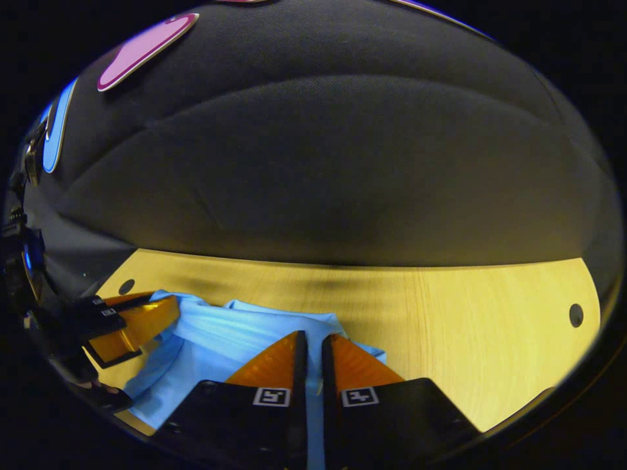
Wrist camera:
In three-dimensional space, how far apart are the point at 223,112 and the point at 278,97?
A) 4 cm B) 1 cm C) 2 cm
=> A) 4 cm
Camera distance of the point at 394,370?
A) 59 cm B) 24 cm C) 38 cm D) 16 cm
=> D) 16 cm
which is deeper the point at 356,303 or the point at 185,285
A) the point at 356,303 B) the point at 185,285
=> B) the point at 185,285
Quick one: depth of the point at 158,285?
A) 59 cm B) 32 cm
=> B) 32 cm
Find the distance between the point at 223,112 and the camera.
A) 3 cm B) 11 cm C) 23 cm D) 6 cm
=> B) 11 cm
